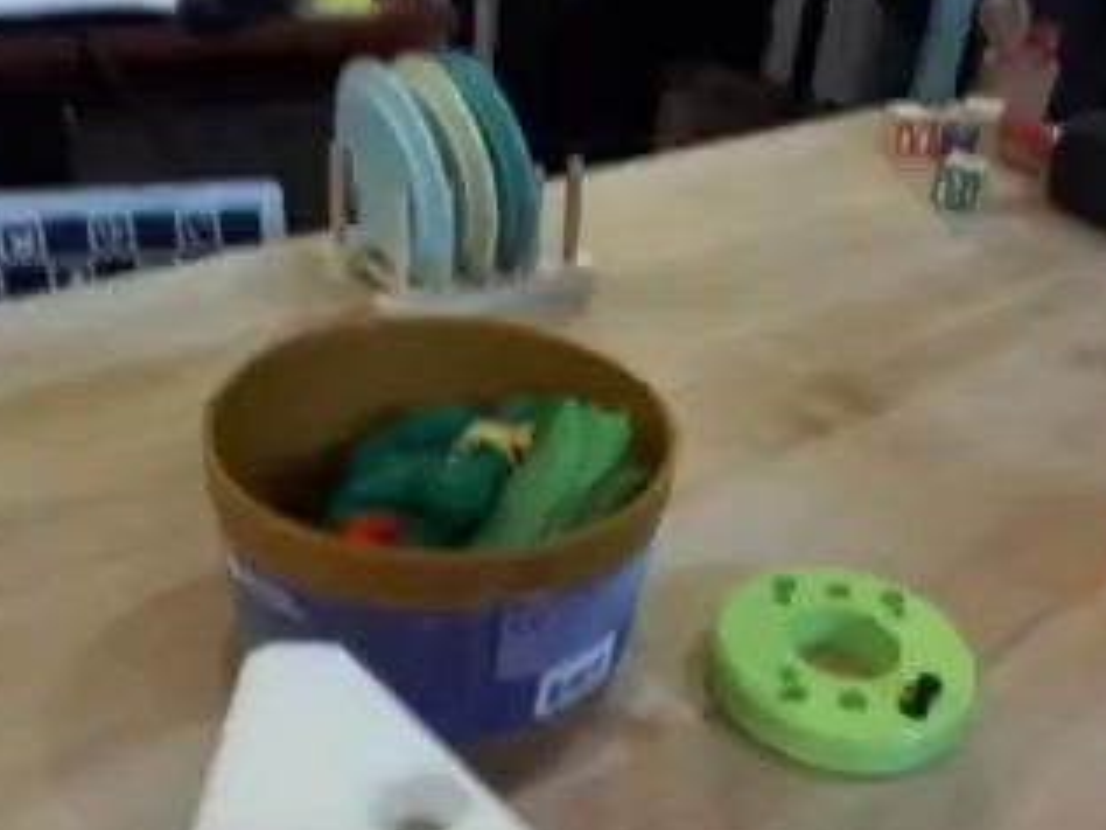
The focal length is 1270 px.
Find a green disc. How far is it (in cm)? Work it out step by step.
Pixel: (838, 653)
Endpoints: (715, 629), (967, 713)
Apparent span = sqrt((967 - 715)^2 + (713 - 629)^2) = 266 px
Actual span ≈ 8.4 cm
Distance = focal length * actual span / apparent span = 1270 * 8.4 / 266 = 40.1 cm
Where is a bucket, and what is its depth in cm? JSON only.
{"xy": [488, 632], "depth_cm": 31.8}
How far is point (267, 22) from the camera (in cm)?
149.3
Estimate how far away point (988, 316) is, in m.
0.708
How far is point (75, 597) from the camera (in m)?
0.437
